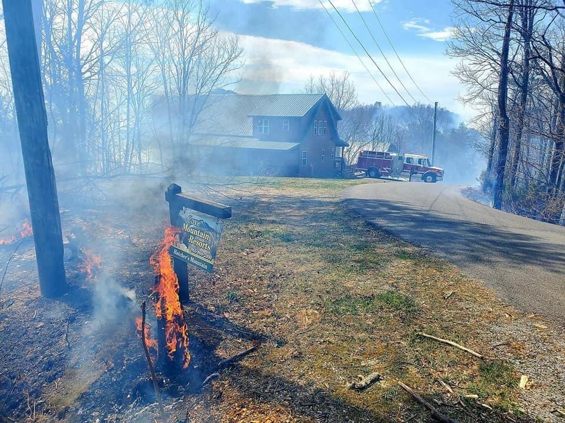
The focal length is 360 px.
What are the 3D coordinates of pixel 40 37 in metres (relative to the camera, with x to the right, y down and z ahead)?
(-6.14, -4.41, 9.10)

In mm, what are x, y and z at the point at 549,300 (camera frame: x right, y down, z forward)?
(3813, 1274, 5125)

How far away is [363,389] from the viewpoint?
10.6ft

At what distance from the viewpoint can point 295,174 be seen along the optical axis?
28750 mm

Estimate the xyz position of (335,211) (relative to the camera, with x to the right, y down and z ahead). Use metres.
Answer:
(1.74, -0.01, 11.74)

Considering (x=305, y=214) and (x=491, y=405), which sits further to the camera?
(x=305, y=214)

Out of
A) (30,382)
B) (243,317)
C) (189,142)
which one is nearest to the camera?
(30,382)

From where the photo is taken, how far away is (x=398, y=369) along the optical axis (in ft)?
11.6

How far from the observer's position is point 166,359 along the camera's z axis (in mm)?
3514

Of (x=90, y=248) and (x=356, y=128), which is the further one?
(x=356, y=128)

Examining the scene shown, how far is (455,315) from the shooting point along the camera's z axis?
4672mm

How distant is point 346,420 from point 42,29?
12.3 metres

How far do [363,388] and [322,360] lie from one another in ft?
1.80

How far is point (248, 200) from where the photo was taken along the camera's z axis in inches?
528

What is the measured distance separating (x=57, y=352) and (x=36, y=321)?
2.81 feet

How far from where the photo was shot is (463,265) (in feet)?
21.6

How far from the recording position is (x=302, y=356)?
3748 millimetres

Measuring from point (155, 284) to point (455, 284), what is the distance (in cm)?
453

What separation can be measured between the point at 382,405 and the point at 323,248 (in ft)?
15.1

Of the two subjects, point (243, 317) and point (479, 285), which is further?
point (479, 285)

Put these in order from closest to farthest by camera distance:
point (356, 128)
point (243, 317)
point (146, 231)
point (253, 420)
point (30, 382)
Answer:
1. point (253, 420)
2. point (30, 382)
3. point (243, 317)
4. point (146, 231)
5. point (356, 128)

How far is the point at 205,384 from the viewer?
3332 mm

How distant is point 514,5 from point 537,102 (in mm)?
14734
